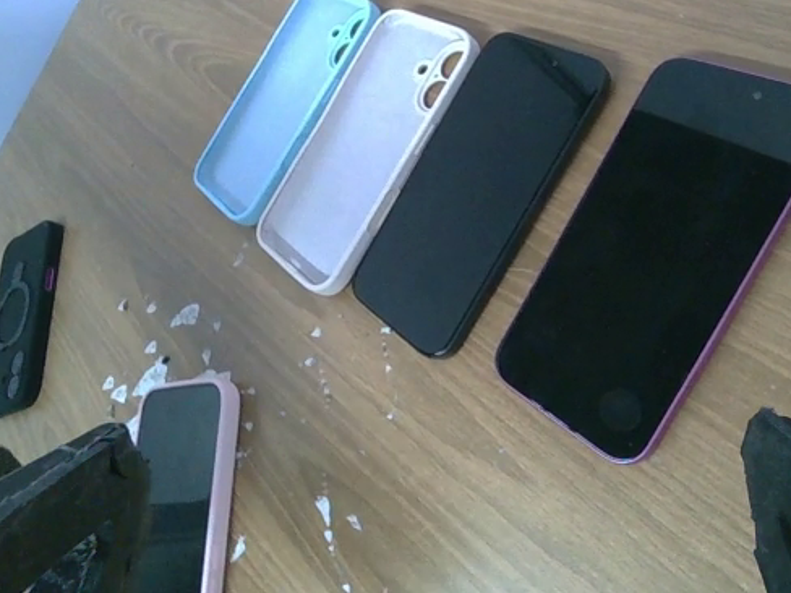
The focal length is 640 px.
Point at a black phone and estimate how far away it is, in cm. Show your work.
Pixel: (482, 188)
Edge pixels: (393, 332), (560, 48)
Size in pixels = √((560 - 393)² + (332 - 48)²) = 329 px
Physical size ≈ 14.7 cm
Depth = focal length · physical size / size in pixels = 640 · 14.7 / 329 = 28.6 cm
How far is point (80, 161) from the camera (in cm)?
53.3
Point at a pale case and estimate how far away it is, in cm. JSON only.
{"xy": [368, 143], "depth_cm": 33.7}
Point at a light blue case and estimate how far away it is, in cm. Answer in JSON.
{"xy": [282, 101], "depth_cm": 39.0}
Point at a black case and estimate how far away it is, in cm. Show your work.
Pixel: (18, 318)
Edge pixels: (4, 414), (39, 223)
Size in pixels = √((39 - 4)² + (414 - 223)²) = 194 px
Physical size ≈ 15.2 cm
Depth = focal length · physical size / size in pixels = 640 · 15.2 / 194 = 50.1 cm
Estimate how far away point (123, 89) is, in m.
0.527
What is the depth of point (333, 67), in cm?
37.6
